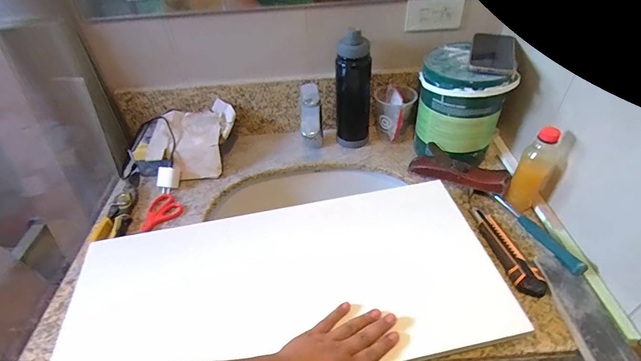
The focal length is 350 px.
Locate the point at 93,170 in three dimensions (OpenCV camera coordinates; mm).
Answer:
(-543, -24, 838)

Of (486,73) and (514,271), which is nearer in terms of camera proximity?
(514,271)

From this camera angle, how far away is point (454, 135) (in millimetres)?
730

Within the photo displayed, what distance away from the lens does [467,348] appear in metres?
0.48

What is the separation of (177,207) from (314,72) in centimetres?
45.4

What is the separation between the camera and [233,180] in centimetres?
81.2

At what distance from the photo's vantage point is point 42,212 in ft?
2.46

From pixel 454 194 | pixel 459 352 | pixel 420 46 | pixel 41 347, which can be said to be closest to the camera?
pixel 459 352

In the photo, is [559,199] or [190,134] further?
[190,134]

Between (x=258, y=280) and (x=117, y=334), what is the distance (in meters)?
0.25

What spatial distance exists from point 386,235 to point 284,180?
0.953 feet

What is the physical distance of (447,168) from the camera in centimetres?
73.1

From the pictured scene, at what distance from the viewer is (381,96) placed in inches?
33.60

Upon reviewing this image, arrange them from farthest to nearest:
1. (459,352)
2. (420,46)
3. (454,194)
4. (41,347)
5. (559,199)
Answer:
1. (420,46)
2. (454,194)
3. (559,199)
4. (41,347)
5. (459,352)

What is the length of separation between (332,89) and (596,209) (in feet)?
1.88

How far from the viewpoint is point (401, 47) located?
81.4cm

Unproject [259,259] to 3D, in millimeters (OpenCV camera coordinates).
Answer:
(-116, 151, 670)

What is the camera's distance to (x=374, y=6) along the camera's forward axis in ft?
2.52

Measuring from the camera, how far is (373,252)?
2.175ft

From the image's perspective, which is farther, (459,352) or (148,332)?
(148,332)

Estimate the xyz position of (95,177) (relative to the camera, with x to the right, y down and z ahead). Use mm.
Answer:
(-541, -7, 843)

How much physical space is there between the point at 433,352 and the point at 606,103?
1.553 feet

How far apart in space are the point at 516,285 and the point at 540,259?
0.07m
